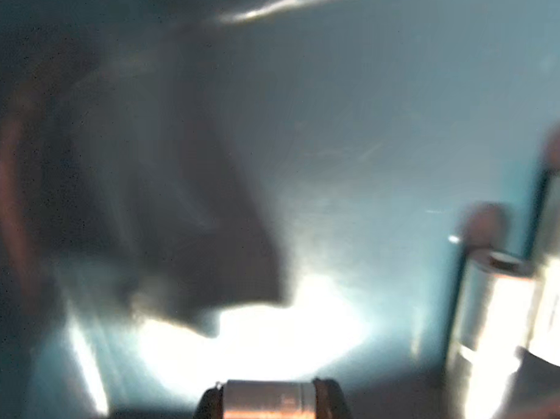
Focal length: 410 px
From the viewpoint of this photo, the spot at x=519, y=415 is 5.6 inches away.
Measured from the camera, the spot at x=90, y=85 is 3.3 inches away.
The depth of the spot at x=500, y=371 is 4.6 inches.
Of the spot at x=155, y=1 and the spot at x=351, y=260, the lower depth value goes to the spot at x=155, y=1.
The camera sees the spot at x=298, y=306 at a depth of 4.5 inches.
